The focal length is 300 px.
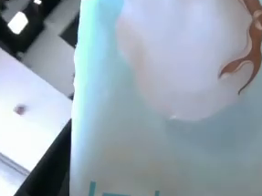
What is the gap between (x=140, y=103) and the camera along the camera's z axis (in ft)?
0.271

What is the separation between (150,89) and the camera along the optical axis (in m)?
0.082

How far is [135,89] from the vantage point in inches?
3.27

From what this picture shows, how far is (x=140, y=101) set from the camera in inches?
3.25
